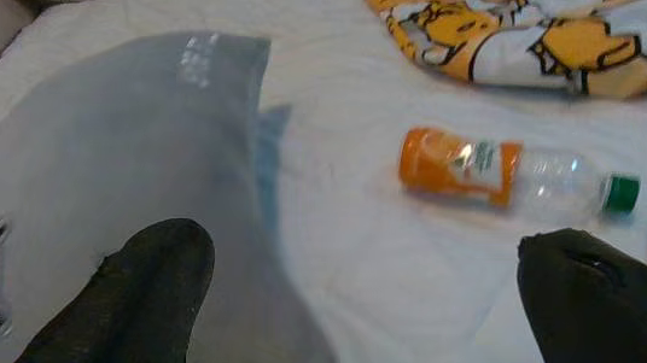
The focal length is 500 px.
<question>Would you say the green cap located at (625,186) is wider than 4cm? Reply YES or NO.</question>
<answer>NO</answer>
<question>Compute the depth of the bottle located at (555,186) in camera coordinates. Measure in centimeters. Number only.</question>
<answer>39.8</answer>
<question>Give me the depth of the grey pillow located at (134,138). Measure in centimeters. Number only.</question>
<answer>31.8</answer>
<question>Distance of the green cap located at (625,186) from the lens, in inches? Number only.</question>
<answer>14.6</answer>
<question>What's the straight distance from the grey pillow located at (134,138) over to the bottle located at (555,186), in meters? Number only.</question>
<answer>0.316</answer>
